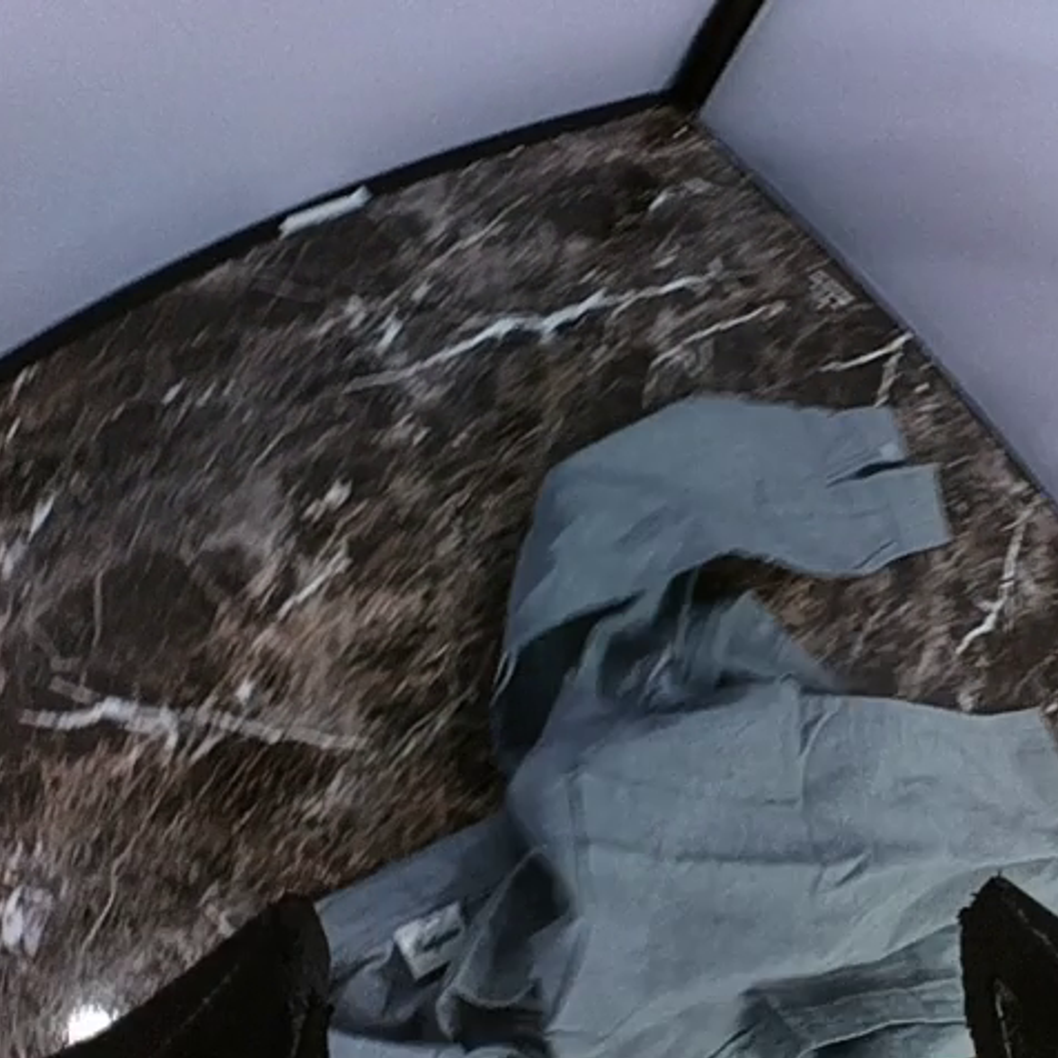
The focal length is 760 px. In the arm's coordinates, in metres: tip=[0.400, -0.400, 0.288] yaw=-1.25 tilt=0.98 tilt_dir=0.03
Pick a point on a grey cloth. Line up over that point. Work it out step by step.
Grey cloth: at (725, 872)
Where the gripper would land: (424, 921)
Gap right in the picture ≈ 0.118 m
Gap up in the picture ≈ 0.023 m
Picture right, in the arm's axes = (cos(yaw), sin(yaw)) = (cos(-1.25), sin(-1.25)) = (0.315, -0.949)
Picture up, in the arm's axes = (-sin(yaw), cos(yaw)) = (0.949, 0.315)
Move = gap right · picture right + gap up · picture up = 0.118 · (0.315, -0.949) + 0.023 · (0.949, 0.315) = (0.059, -0.105) m
Target = tip + move = (0.400, -0.400) + (0.059, -0.105) = (0.459, -0.505) m
Distance to move = √(0.059² + (-0.105)²) = 0.120 m
Lined up before moving (within 0.02 m)? 0.120 ≥ 0.02, so no
